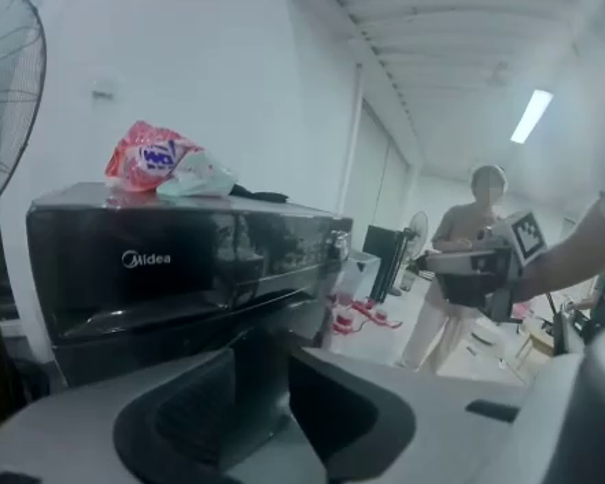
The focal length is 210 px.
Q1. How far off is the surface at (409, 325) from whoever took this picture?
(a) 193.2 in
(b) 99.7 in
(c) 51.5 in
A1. b

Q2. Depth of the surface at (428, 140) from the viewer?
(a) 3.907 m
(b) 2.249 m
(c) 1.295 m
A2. a

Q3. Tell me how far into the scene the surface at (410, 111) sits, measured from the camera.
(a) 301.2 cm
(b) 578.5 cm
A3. a

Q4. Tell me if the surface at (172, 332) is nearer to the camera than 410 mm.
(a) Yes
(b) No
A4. a

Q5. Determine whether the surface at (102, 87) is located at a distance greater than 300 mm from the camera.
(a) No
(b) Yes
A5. b

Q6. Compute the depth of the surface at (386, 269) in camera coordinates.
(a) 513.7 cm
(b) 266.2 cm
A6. b

